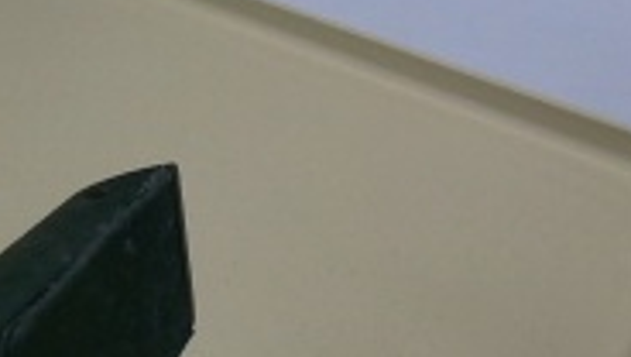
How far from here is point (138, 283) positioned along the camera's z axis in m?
0.084

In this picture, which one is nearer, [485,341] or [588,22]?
[485,341]

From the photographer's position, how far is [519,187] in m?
0.229

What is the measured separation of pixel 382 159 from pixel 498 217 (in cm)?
4.5

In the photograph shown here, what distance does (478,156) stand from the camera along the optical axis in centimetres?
24.2

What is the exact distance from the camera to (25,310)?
0.066m

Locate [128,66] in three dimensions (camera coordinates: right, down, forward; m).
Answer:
(-0.068, -0.042, 0.292)

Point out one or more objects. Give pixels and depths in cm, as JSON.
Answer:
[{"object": "tray", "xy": [234, 84], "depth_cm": 28.1}]

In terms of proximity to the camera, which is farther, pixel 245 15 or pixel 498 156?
pixel 245 15

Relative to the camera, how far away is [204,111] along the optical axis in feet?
0.880

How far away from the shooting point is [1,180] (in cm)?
24.5

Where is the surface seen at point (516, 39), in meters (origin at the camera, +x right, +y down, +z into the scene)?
(0.085, -0.059, 0.306)

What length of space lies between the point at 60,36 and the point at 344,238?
6.33 inches

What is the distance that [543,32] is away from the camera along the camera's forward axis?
0.308 metres

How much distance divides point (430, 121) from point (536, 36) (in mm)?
84

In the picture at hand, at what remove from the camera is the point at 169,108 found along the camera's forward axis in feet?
0.887

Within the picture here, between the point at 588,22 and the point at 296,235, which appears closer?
the point at 296,235

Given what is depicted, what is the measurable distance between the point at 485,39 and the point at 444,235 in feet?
0.403
